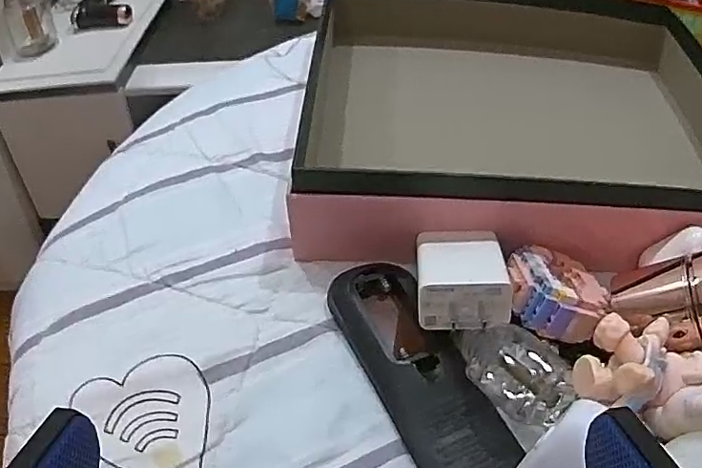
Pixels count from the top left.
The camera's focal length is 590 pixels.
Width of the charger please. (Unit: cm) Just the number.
3.9

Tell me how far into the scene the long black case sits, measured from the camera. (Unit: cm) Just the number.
22.6

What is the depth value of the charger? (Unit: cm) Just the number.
24.1

